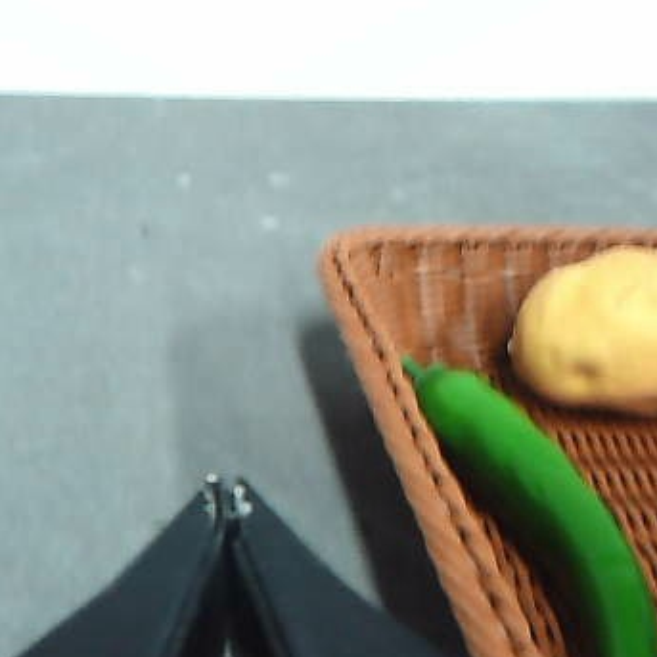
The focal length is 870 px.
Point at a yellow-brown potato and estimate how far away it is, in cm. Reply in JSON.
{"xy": [631, 330], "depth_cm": 32.1}
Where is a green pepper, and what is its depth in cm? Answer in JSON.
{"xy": [521, 475], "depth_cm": 28.0}
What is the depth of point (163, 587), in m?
0.10
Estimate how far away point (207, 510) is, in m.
0.12
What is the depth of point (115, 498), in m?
0.32
